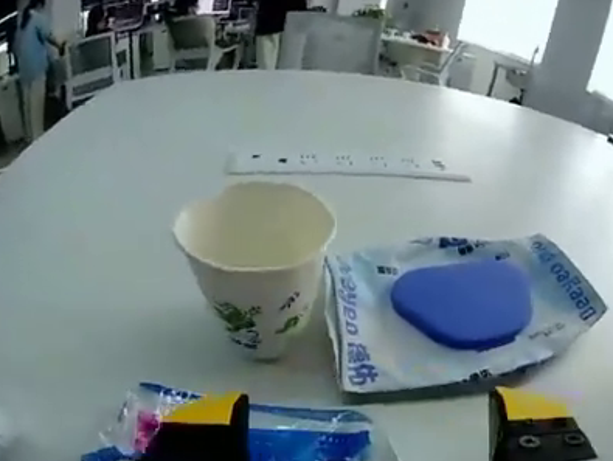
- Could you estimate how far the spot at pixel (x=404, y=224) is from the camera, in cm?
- Looks like 28.7 centimetres.
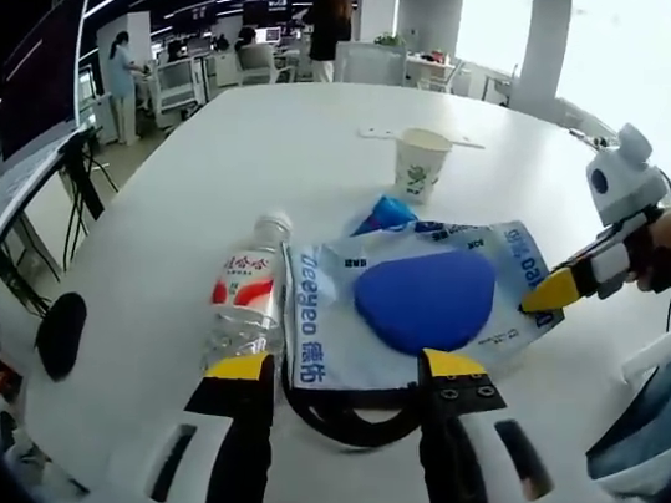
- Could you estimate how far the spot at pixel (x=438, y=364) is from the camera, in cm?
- Looks like 9.6 centimetres.
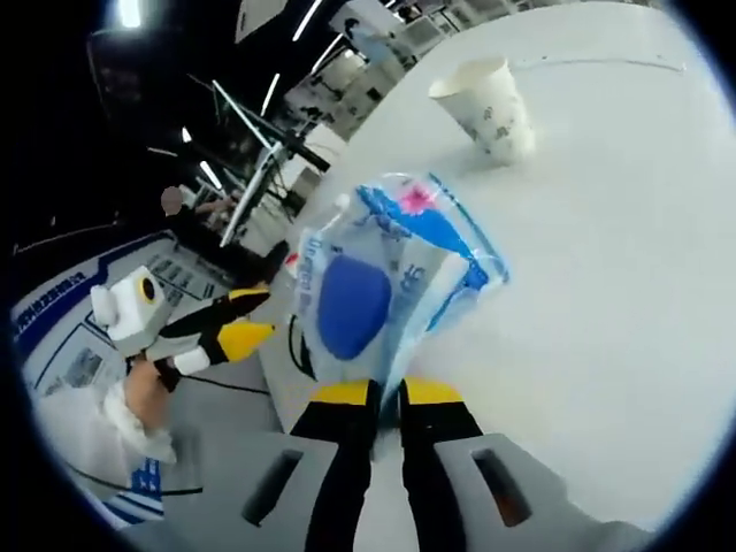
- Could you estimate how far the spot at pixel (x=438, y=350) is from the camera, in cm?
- Looks like 15.0 centimetres.
